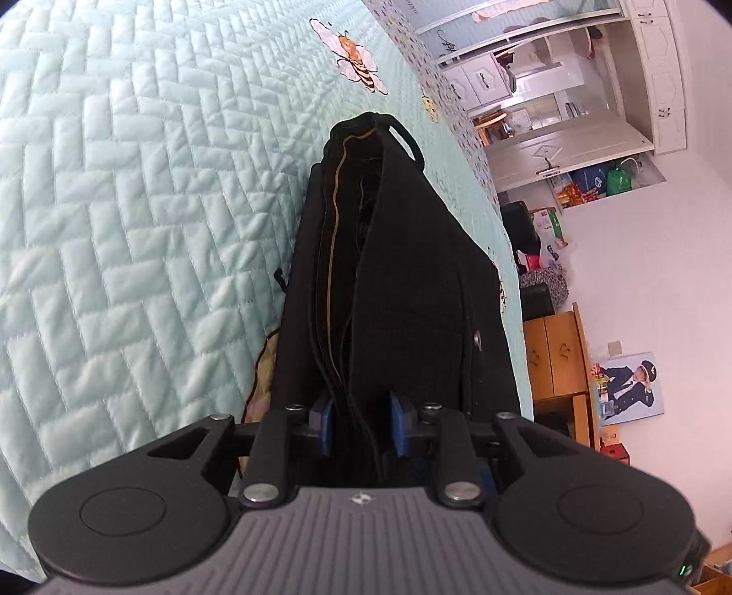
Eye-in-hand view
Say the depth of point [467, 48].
176 cm
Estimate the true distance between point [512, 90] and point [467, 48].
47 cm
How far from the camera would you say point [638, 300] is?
160 cm
